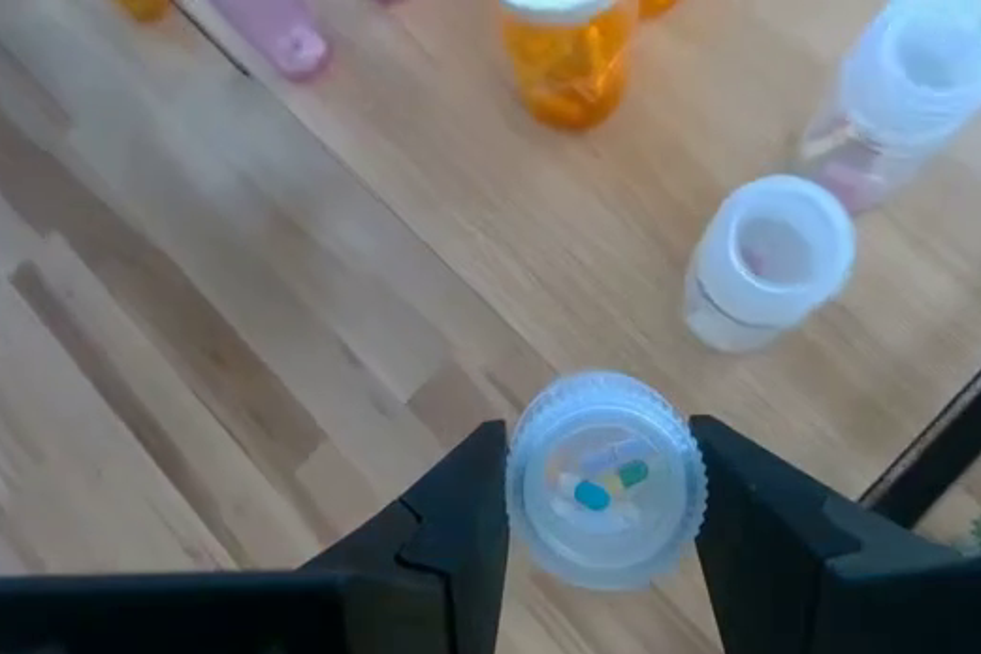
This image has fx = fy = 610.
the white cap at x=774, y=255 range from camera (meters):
0.141
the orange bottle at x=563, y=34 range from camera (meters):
0.164
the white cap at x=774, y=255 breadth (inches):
1.3
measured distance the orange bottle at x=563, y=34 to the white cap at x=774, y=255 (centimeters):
8.2
